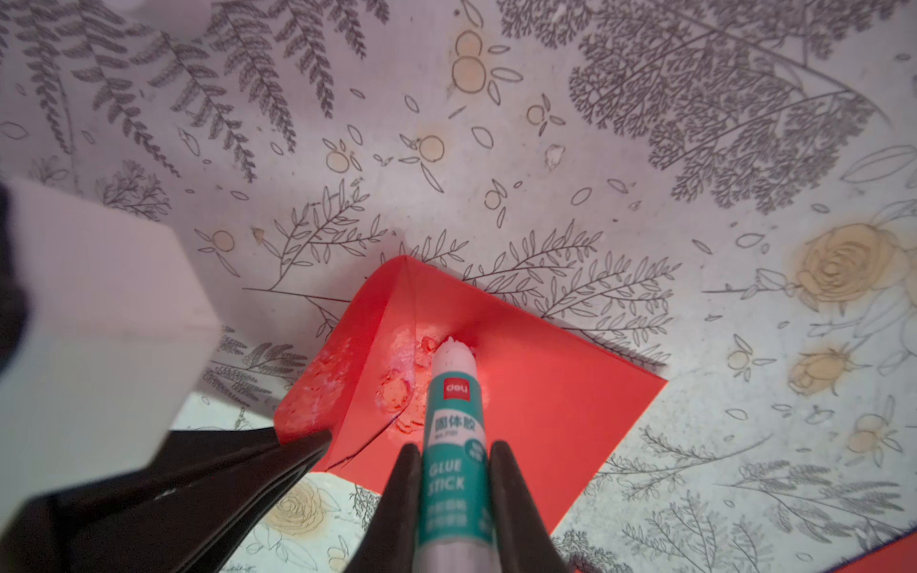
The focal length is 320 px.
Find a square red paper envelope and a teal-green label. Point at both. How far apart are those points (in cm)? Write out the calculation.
Square red paper envelope: at (568, 397), depth ≈ 13.6 cm
Teal-green label: at (456, 492), depth ≈ 7.3 cm
Gap across the image ≈ 4.8 cm
Depth gap = 13.6 - 7.3 = 6.3 cm
Distance = √(gap across the image² + depth gap²) = √(4.8² + 6.3²) = 7.9 cm
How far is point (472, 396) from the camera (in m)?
0.099
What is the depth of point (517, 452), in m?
0.145
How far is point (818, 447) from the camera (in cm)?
13.4
